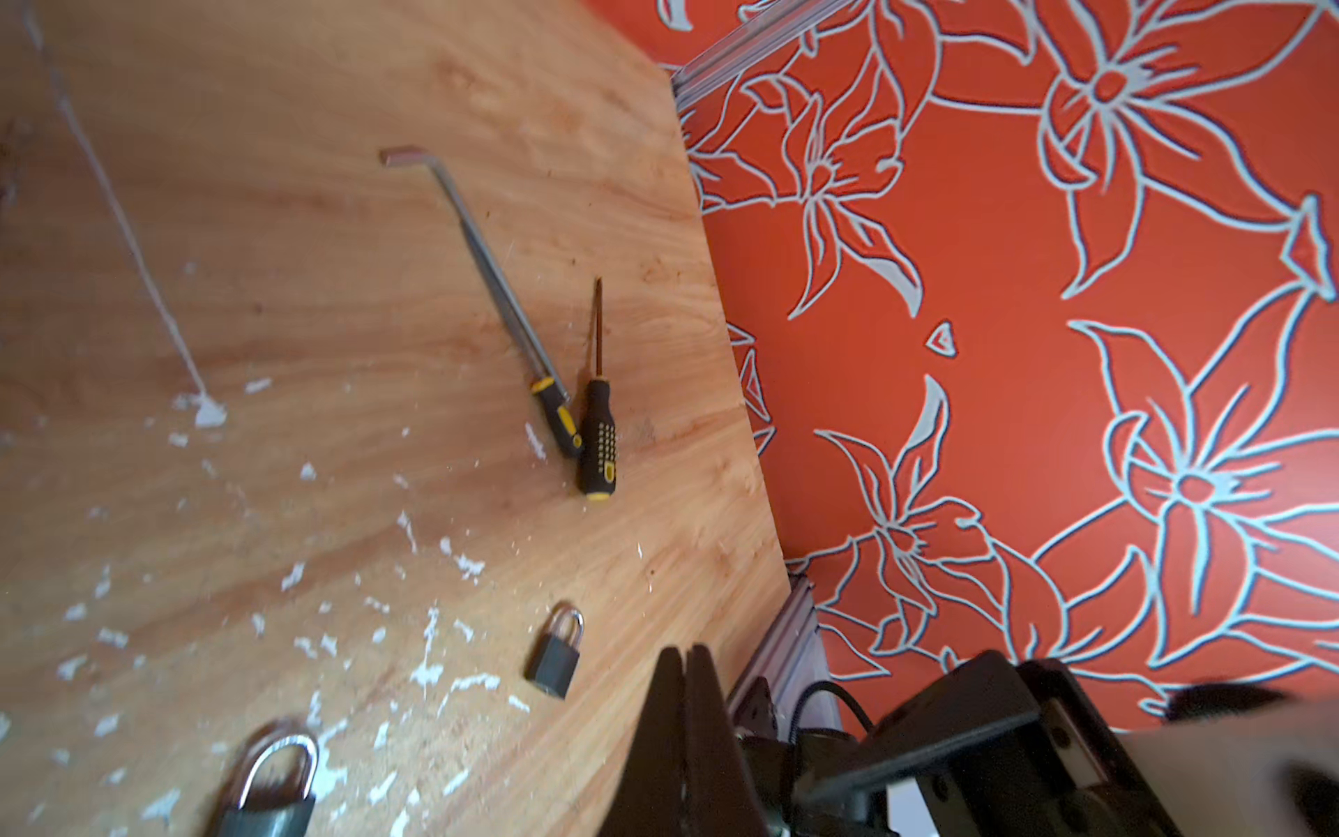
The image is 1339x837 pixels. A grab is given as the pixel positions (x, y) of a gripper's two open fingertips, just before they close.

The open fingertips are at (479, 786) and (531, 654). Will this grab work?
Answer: No

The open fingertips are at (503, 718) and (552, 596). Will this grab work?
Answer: No

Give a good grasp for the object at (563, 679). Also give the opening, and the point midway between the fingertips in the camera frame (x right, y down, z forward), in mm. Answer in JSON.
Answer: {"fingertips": [[541, 707], [558, 623]], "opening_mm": 48, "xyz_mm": [-88, 166, 319]}

